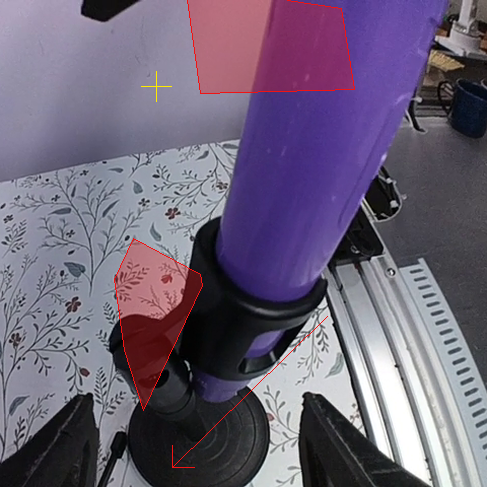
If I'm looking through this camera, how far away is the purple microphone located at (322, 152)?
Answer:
63 mm
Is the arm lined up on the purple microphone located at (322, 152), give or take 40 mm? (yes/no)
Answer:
no
